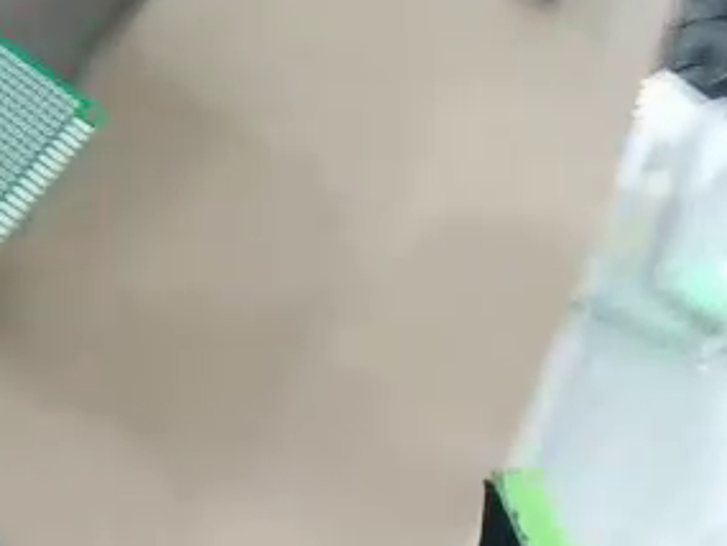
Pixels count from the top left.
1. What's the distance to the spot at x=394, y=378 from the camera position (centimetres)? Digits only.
57.7
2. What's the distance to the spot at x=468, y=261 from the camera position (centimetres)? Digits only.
62.6
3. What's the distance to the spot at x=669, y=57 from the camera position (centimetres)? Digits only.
188.5
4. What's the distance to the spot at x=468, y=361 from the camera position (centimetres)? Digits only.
60.0
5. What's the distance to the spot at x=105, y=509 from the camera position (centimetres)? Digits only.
48.5
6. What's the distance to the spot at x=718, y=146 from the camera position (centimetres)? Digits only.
93.5
